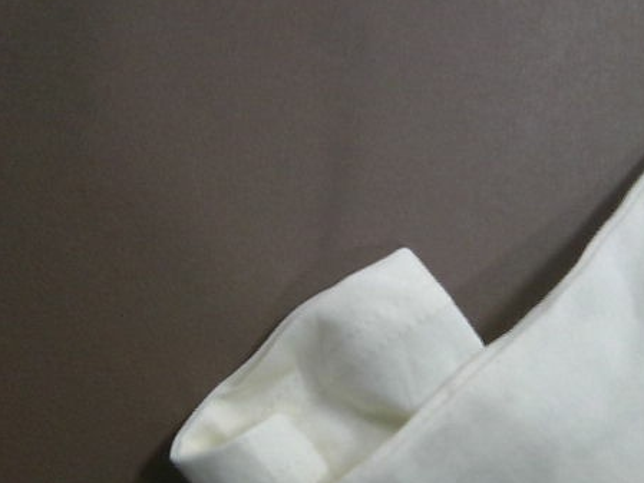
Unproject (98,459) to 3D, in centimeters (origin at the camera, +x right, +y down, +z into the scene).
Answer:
(-5.2, 5.0, 15.4)

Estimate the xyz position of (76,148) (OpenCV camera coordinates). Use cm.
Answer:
(-5.7, -2.2, 16.0)

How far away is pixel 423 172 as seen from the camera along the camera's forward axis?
0.172 metres

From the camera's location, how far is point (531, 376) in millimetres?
160

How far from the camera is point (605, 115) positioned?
18.2cm

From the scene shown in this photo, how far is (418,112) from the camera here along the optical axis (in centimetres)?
17.4

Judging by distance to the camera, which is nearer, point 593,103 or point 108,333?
point 108,333

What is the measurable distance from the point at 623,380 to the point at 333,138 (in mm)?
96

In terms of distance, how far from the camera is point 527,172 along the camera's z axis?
0.177 metres

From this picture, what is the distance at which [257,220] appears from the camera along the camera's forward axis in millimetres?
165

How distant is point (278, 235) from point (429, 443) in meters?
0.061

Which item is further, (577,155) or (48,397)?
(577,155)

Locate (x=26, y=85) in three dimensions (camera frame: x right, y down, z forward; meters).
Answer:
(-0.069, -0.036, 0.159)

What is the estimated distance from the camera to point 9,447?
0.151m

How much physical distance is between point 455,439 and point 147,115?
0.349ft

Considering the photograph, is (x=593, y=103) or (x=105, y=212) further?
(x=593, y=103)

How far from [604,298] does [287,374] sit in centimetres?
8.3

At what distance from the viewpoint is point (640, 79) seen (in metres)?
0.185

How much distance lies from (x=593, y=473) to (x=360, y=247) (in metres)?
0.080

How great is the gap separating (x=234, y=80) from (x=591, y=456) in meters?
0.128

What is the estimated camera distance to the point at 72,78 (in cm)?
16.1
